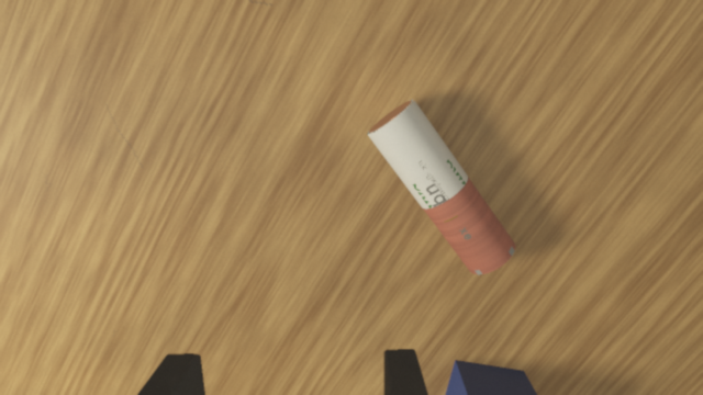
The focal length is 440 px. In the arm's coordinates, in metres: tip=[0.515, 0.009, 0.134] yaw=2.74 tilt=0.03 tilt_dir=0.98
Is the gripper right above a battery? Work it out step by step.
Battery: at (442, 188)
Going straight down, the gripper lands at: (325, 213)
Error right in the image ≈ 0.044 m
Error up in the image ≈ 0.015 m
Image right, in the arm's axes = (cos(yaw), sin(yaw)) = (cos(2.74), sin(2.74)) = (-0.920, 0.391)
Image up, in the arm's axes = (-sin(yaw), cos(yaw)) = (-0.391, -0.920)
Move = error right × image right + error up × image up = 0.044 × (-0.920, 0.391) + 0.015 × (-0.391, -0.920) = (-0.046, 0.003) m
New position = tip + move = (0.515, 0.009) + (-0.046, 0.003) = (0.469, 0.012) m
Length of the move = √((-0.046)² + 0.003²) = 0.046 m
Lined up (within 0.02 m)? 0.046 ≥ 0.02, so no
